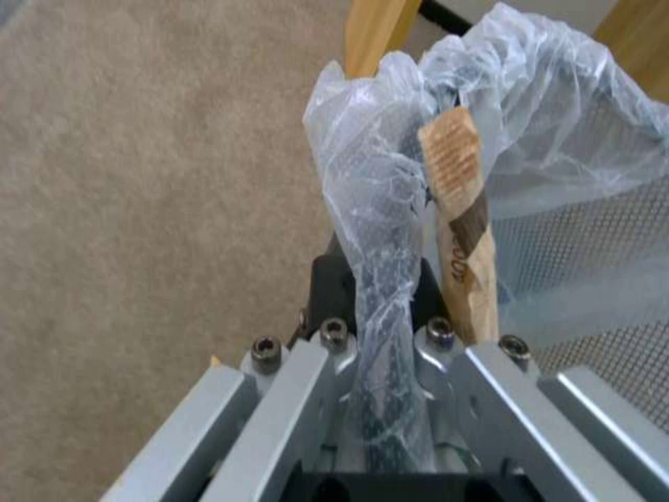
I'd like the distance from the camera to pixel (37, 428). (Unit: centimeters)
around 31.7 cm
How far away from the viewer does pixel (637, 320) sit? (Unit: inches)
around 7.3 in
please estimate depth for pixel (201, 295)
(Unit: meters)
around 0.431 m
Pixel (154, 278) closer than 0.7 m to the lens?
yes
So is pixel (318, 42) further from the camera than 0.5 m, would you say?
yes
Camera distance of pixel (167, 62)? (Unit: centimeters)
around 57.7 cm
